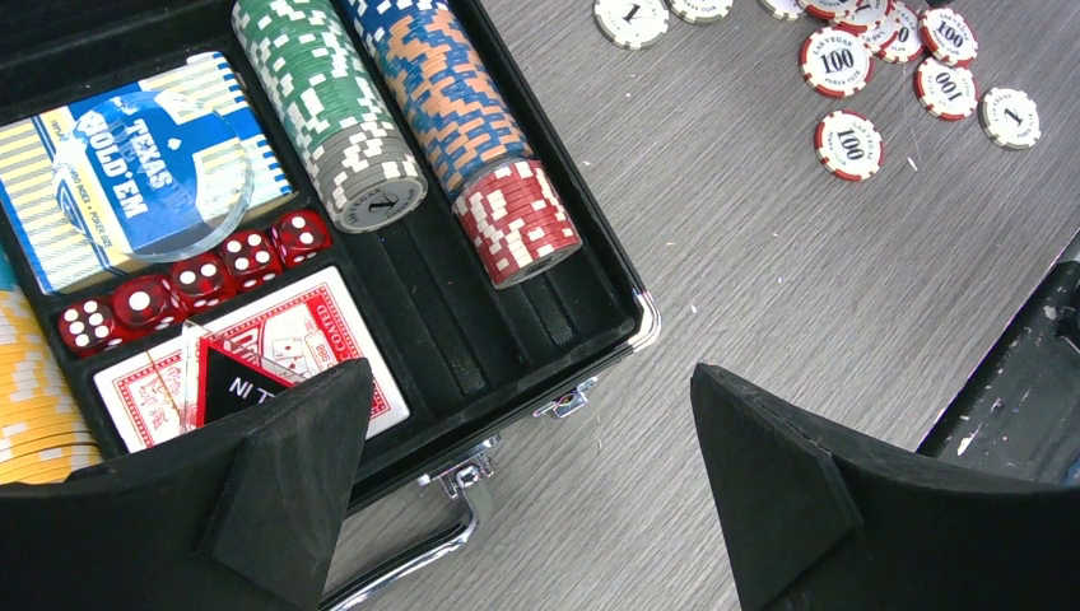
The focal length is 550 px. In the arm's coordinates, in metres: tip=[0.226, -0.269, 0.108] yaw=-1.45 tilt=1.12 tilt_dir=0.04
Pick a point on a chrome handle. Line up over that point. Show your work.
Chrome handle: at (462, 474)
Spot straight below the gripper: (506, 391)
Error right in the picture ≈ -0.015 m
Error up in the picture ≈ -0.029 m
Picture right, in the arm's axes = (cos(yaw), sin(yaw)) = (cos(-1.45), sin(-1.45)) = (0.121, -0.993)
Picture up, in the arm's axes = (-sin(yaw), cos(yaw)) = (0.993, 0.121)
Move = error right * picture right + error up * picture up = -0.015 * (0.121, -0.993) + (-0.029) * (0.993, 0.121) = (-0.031, 0.011) m
New position = tip + move = (0.226, -0.269) + (-0.031, 0.011) = (0.195, -0.258) m
Distance to move = sqrt((-0.031)^2 + 0.011^2) = 0.033 m
Lined up already (within 0.02 m)? 0.033 >= 0.02, so no
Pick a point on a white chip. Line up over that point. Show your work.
White chip: at (1006, 108)
Spot straight below the gripper: (506, 391)
Error right in the picture ≈ 0.292 m
Error up in the picture ≈ 0.167 m
Picture right, in the arm's axes = (cos(yaw), sin(yaw)) = (cos(-1.45), sin(-1.45)) = (0.121, -0.993)
Picture up, in the arm's axes = (-sin(yaw), cos(yaw)) = (0.993, 0.121)
Move = error right * picture right + error up * picture up = 0.292 * (0.121, -0.993) + 0.167 * (0.993, 0.121) = (0.201, -0.270) m
New position = tip + move = (0.226, -0.269) + (0.201, -0.270) = (0.427, -0.539) m
Distance to move = sqrt(0.201^2 + (-0.270)^2) = 0.337 m
Lined up already (within 0.02 m)? 0.337 >= 0.02, so no
